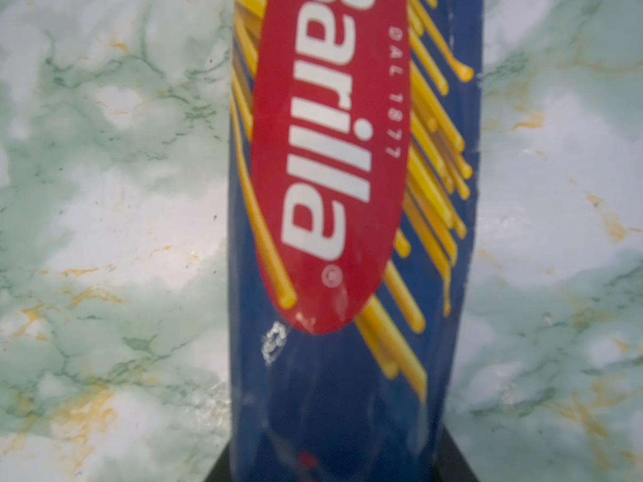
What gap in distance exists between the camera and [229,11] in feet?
0.397

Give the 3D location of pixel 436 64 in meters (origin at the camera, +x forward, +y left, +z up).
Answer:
(0.065, -0.025, 0.036)

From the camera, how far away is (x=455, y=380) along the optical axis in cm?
10.9

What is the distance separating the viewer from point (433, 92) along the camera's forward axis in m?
0.065

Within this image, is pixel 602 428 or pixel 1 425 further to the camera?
pixel 1 425

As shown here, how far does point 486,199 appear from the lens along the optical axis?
0.106 metres

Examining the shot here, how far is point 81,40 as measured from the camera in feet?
0.436

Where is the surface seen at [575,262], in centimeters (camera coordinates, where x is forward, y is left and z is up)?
(10.2, -8.2, -0.6)

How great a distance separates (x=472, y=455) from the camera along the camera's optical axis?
10.9 centimetres

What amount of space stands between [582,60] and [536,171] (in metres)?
0.037

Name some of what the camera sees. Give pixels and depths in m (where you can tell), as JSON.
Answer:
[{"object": "Barilla pack", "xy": [345, 407]}, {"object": "marble-look tabletop", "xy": [53, 197], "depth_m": 0.137}]

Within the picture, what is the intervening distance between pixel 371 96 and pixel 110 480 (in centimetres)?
16.7

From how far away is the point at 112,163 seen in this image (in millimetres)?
131

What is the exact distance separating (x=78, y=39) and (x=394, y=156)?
0.508 ft

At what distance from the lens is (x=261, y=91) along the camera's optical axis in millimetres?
64

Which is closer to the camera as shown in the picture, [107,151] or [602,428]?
[602,428]

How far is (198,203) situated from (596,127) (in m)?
0.142
